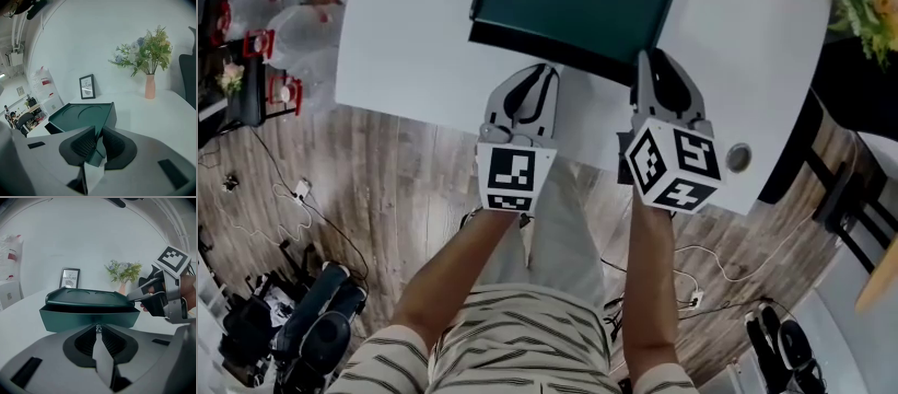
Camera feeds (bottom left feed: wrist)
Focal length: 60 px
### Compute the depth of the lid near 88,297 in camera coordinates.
171 mm.

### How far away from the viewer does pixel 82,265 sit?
455 mm.

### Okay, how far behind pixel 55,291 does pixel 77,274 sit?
303 mm.

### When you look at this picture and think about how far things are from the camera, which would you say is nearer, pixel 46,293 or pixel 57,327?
Pixel 57,327.

